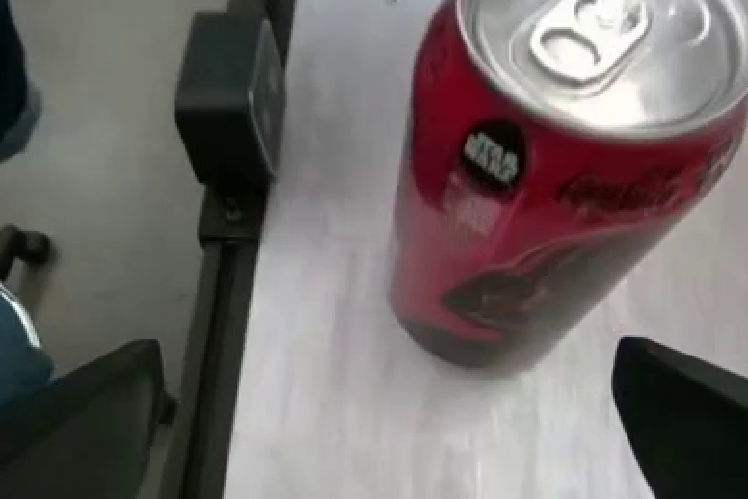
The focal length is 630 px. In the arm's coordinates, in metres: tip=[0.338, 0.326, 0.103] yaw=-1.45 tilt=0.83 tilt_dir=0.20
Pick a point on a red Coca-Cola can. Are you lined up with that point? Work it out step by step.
Red Coca-Cola can: pixel (590, 60)
Going straight down, the gripper lands at: (398, 469)
Error right in the image ≈ 0.035 m
Error up in the image ≈ 0.047 m
Image right, in the arm's axes = (cos(yaw), sin(yaw)) = (cos(-1.45), sin(-1.45)) = (0.121, -0.993)
Image up, in the arm's axes = (-sin(yaw), cos(yaw)) = (0.993, 0.121)
Move = error right × image right + error up × image up = 0.035 × (0.121, -0.993) + 0.047 × (0.993, 0.121) = (0.051, -0.029) m
Goal = tip + move = (0.338, 0.326) + (0.051, -0.029) = (0.389, 0.297) m
Distance to move = √(0.051² + (-0.029)²) = 0.059 m
Lined up (within 0.02 m)? 0.059 ≥ 0.02, so no
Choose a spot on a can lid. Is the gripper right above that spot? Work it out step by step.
Can lid: pixel (612, 27)
Going straight down, the gripper lands at: (398, 469)
Error right in the image ≈ 0.040 m
Error up in the image ≈ 0.055 m
Image right, in the arm's axes = (cos(yaw), sin(yaw)) = (cos(-1.45), sin(-1.45)) = (0.121, -0.993)
Image up, in the arm's axes = (-sin(yaw), cos(yaw)) = (0.993, 0.121)
Move = error right × image right + error up × image up = 0.040 × (0.121, -0.993) + 0.055 × (0.993, 0.121) = (0.059, -0.033) m
Goal = tip + move = (0.338, 0.326) + (0.059, -0.033) = (0.397, 0.293) m
Distance to move = √(0.059² + (-0.033)²) = 0.068 m
Lined up (within 0.02 m)? 0.068 ≥ 0.02, so no
